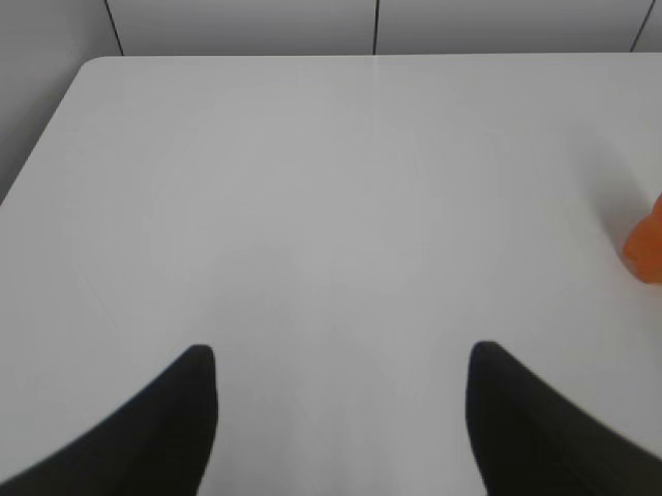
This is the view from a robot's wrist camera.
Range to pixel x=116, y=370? approximately 391 mm
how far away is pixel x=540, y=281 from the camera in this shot approximately 446 mm
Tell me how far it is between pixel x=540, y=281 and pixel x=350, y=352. approximately 181 mm
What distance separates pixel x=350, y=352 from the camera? approximately 398 mm
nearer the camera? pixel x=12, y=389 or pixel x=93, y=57 pixel x=12, y=389
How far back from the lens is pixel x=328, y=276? approximately 452 mm
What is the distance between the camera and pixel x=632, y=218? approximately 498 mm
